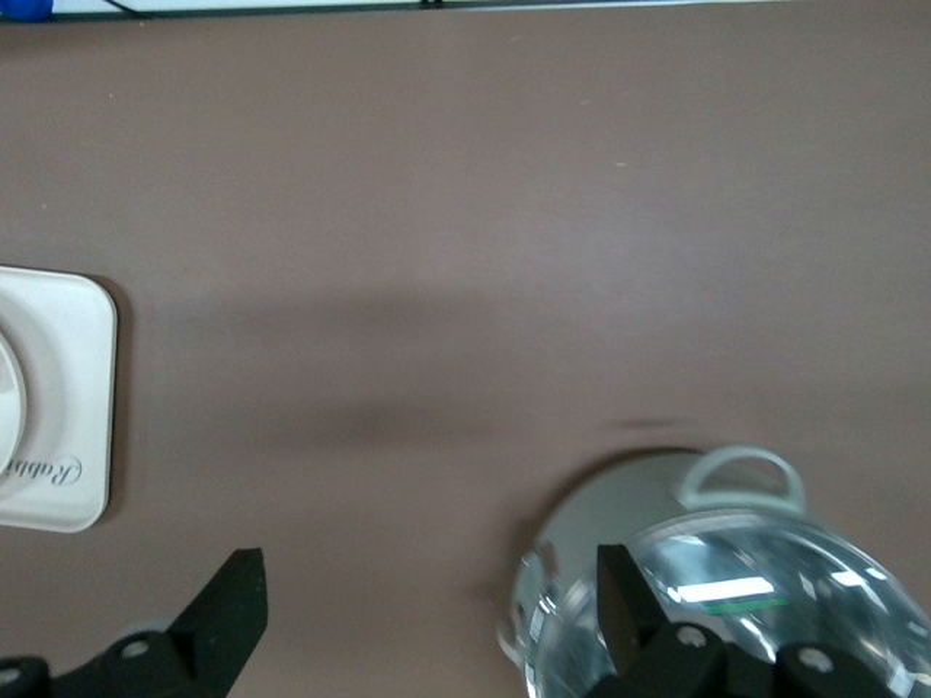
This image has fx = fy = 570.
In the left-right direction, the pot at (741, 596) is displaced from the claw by 21.5 cm to the right.
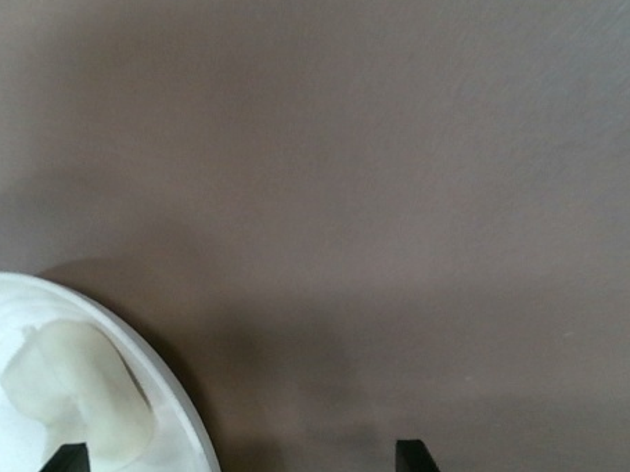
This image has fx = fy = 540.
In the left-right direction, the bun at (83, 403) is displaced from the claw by 6.4 cm to the left.
